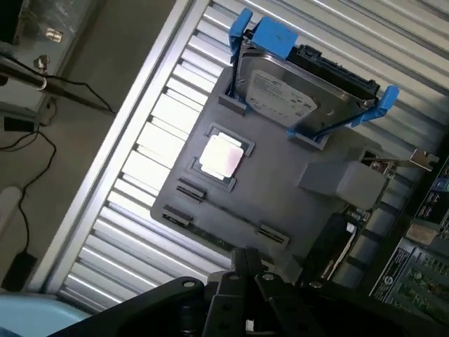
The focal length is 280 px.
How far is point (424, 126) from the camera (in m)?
0.338
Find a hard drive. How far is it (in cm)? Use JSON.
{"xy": [295, 95], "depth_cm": 22.0}
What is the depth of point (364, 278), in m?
0.326
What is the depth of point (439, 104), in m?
0.337
